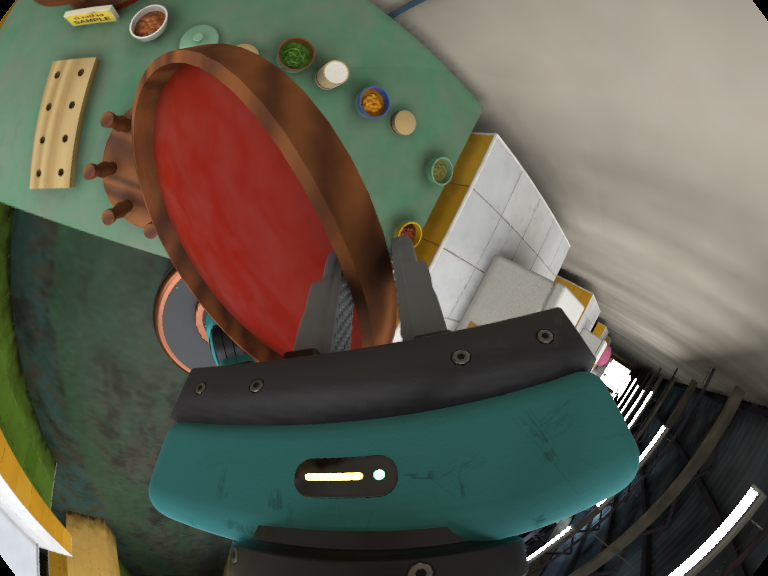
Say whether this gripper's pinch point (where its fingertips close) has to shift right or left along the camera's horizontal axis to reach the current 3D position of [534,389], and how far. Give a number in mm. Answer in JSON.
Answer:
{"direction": "right", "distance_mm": 36}

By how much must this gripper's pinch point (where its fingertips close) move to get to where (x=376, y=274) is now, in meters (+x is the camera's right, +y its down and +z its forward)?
(0.003, 0.010, -0.018)

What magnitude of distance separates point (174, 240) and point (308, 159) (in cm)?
33.1

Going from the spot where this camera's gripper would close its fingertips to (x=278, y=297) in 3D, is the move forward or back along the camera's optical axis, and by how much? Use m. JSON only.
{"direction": "forward", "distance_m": 0.083}

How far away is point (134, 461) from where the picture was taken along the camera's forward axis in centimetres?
123.9

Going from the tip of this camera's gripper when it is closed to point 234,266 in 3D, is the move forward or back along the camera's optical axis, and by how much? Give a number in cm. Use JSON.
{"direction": "forward", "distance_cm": 9.9}

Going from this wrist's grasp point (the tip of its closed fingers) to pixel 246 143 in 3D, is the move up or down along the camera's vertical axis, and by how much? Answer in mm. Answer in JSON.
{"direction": "up", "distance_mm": 71}

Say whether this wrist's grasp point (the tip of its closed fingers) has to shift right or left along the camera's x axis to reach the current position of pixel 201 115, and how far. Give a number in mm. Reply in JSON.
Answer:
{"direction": "left", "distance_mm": 123}

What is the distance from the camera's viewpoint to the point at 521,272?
0.841 m

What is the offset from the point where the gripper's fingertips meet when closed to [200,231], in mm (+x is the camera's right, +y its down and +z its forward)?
(-189, -44, 100)

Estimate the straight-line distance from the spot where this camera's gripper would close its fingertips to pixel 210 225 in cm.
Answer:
18.2

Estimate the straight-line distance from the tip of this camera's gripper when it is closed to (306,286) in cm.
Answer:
6.9

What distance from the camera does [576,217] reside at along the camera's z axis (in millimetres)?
1159

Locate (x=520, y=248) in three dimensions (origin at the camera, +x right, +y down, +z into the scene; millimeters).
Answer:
(547, -158, 1032)

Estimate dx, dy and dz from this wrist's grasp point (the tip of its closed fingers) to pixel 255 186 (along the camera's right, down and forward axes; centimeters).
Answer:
(-7.6, -4.9, 0.8)

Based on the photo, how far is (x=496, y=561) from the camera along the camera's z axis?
0.025m

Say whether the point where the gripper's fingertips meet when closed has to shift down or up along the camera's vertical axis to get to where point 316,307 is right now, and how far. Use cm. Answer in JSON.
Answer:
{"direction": "down", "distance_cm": 2.4}

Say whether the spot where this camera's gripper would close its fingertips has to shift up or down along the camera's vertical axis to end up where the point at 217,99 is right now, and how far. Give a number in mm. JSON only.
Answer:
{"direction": "up", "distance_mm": 103}

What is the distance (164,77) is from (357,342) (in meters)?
0.267

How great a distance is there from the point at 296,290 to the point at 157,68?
7.87 inches
